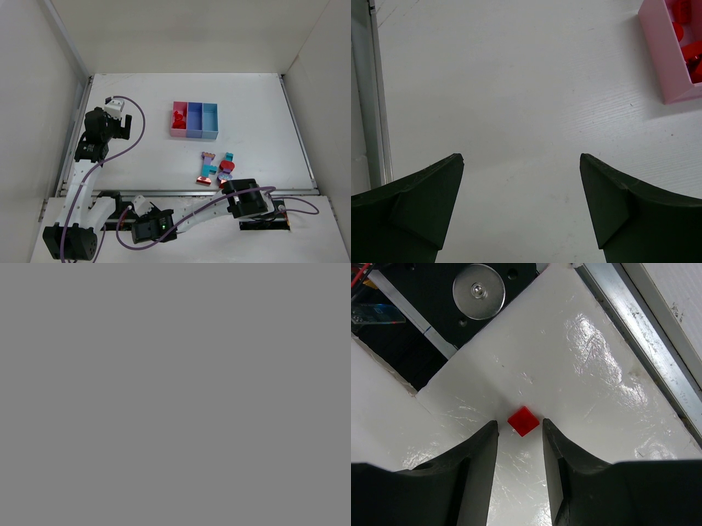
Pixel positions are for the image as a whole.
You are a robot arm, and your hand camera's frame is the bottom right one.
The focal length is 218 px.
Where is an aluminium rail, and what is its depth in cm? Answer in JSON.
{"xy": [636, 312], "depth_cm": 15.7}
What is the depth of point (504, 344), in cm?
13.8
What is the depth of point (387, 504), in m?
0.04
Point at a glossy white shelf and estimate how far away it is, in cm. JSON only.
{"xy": [581, 373], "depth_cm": 14.6}
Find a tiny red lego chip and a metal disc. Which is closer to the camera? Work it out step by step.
Tiny red lego chip: pixel (523, 421), depth ≈ 15.1 cm
Metal disc: pixel (479, 283), depth ≈ 12.3 cm
Comparison: 12.3 < 15.1
Closer to the camera: metal disc
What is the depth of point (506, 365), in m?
0.14
